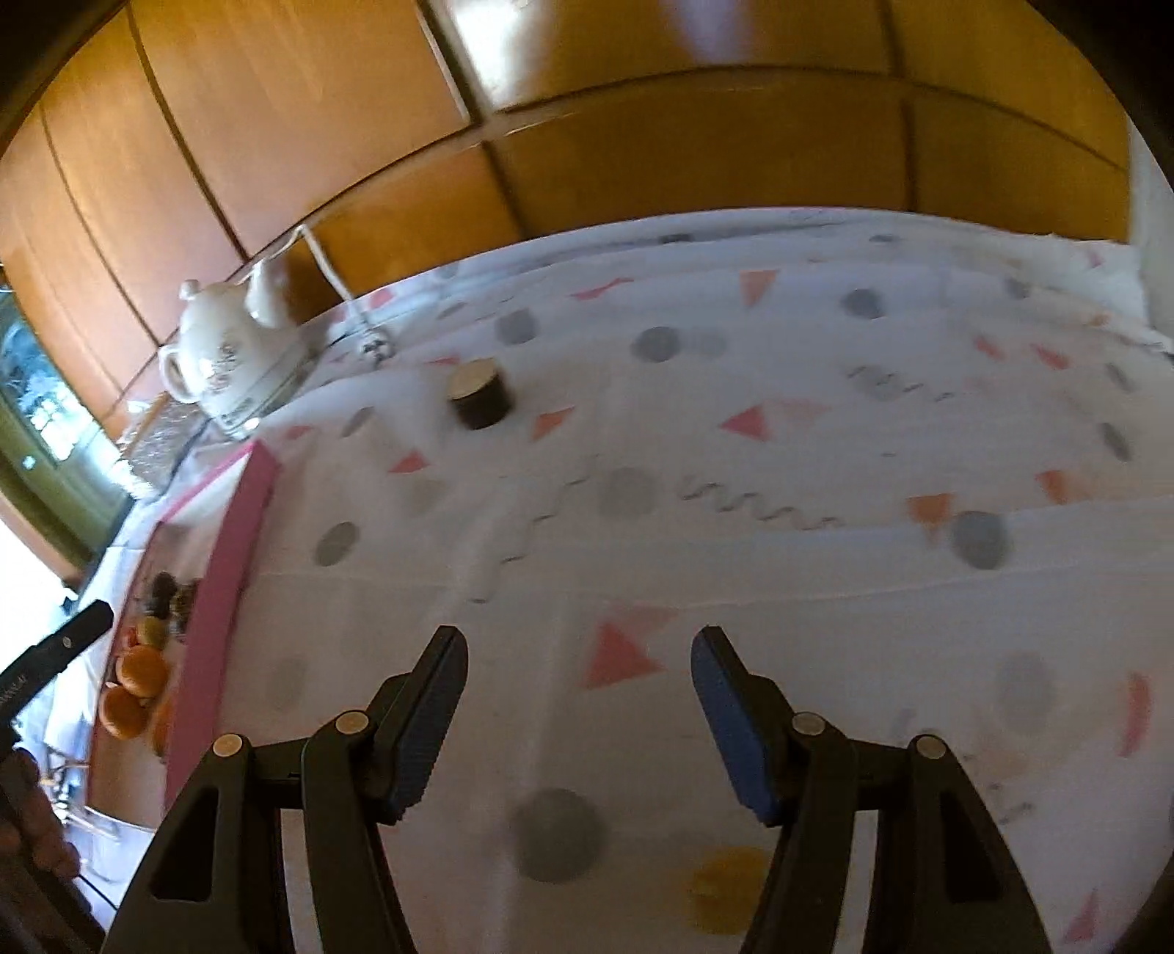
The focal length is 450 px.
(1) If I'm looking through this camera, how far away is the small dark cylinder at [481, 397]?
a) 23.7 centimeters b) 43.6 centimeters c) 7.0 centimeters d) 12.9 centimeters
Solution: a
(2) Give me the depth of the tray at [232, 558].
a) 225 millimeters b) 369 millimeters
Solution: a
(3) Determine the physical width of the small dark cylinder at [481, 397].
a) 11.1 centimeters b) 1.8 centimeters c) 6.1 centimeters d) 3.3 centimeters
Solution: d
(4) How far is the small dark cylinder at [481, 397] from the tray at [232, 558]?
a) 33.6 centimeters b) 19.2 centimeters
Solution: b
